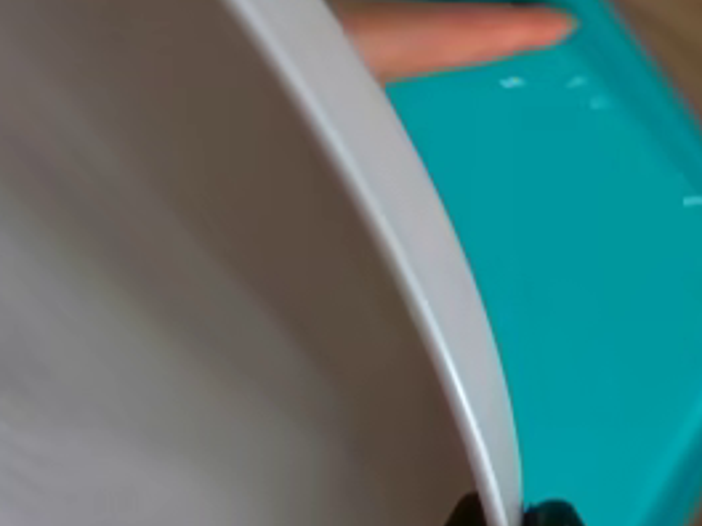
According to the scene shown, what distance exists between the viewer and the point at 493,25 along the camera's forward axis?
26.0 cm

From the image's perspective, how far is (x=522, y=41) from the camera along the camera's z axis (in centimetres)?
27.1

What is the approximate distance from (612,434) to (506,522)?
37.8 cm

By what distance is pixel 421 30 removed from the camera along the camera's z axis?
242 millimetres

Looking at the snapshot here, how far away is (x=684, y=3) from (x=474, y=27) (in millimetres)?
132

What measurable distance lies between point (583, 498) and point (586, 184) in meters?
0.183

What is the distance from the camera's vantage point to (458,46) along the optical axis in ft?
0.828

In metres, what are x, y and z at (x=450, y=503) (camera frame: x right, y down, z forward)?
(0.011, 0.027, 0.098)

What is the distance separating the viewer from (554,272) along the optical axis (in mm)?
353

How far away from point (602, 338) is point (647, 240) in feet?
0.166

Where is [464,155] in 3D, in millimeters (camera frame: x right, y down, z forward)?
(40, -38, 300)

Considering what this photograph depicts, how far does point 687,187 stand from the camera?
38.1cm

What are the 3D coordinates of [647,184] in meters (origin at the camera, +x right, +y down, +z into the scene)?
(0.130, -0.034, 0.363)

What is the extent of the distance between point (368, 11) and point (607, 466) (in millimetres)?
300

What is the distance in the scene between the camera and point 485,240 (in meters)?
0.323

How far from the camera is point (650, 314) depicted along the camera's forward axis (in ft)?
1.328

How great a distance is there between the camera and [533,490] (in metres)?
0.406
